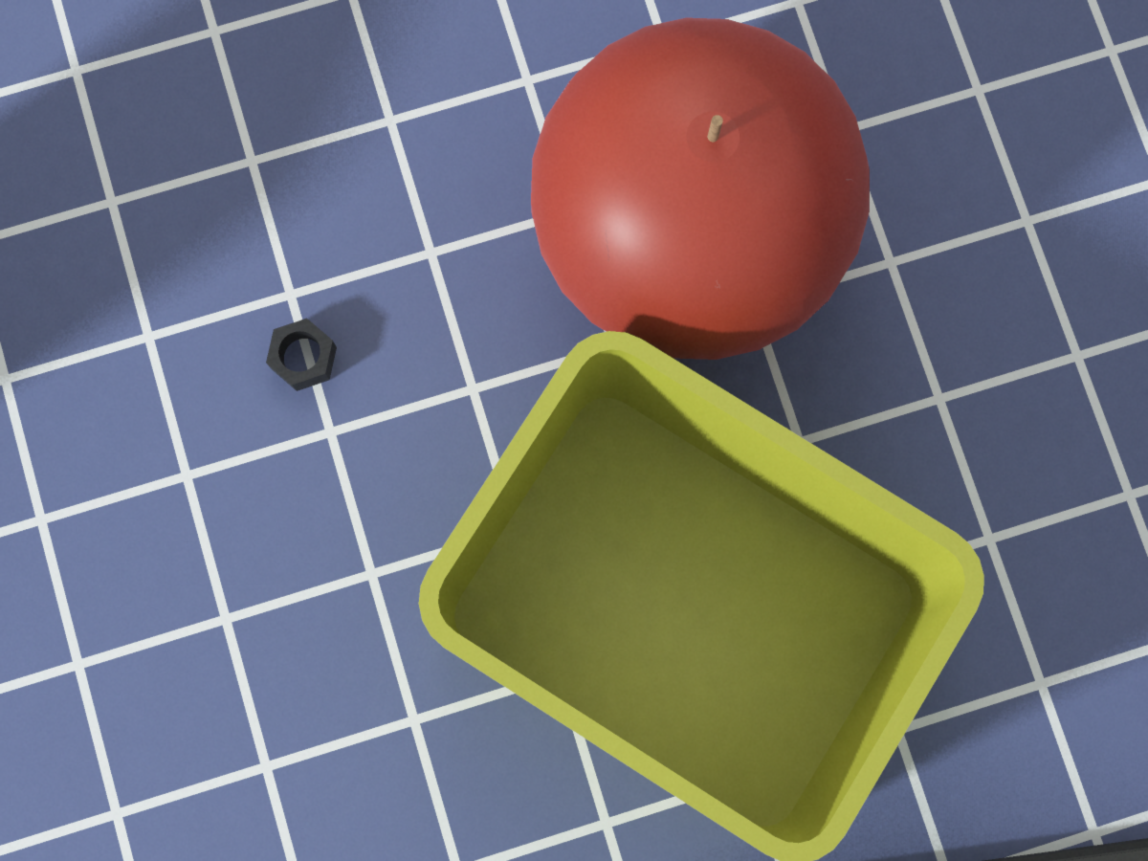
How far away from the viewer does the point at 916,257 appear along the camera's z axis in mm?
445

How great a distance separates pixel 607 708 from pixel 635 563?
0.125 ft

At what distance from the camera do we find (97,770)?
1.375 ft

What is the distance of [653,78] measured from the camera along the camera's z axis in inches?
14.77

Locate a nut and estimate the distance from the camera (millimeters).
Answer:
[289, 337], 433 millimeters

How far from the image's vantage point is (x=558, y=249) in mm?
391

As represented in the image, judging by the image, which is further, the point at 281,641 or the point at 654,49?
the point at 281,641

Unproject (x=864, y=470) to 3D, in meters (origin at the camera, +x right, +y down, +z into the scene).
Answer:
(0.077, 0.011, 0.434)

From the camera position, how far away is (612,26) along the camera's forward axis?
45.6cm

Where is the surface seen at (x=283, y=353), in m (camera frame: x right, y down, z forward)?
(-0.078, -0.021, 0.437)

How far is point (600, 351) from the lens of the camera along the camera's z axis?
0.378m

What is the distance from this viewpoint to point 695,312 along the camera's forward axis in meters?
0.381

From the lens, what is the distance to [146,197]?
17.56 inches

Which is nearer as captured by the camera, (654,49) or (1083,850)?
(654,49)

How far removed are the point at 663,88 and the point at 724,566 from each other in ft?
0.418

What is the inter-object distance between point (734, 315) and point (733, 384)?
0.058 m

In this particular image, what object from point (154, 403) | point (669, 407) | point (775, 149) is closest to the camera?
point (775, 149)
